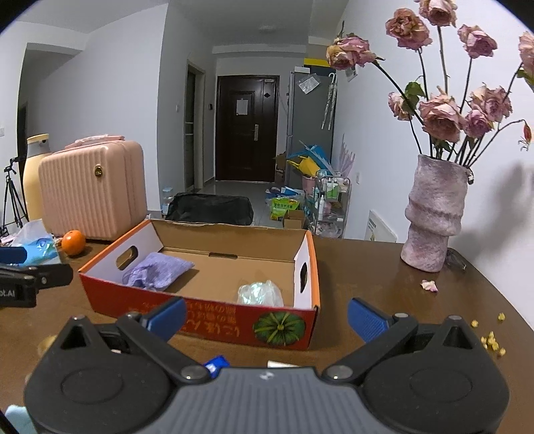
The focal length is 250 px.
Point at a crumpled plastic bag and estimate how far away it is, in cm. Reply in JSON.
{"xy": [260, 293], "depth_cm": 30.1}
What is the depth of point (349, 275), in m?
0.449
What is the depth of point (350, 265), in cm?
48.8
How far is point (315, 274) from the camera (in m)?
0.317
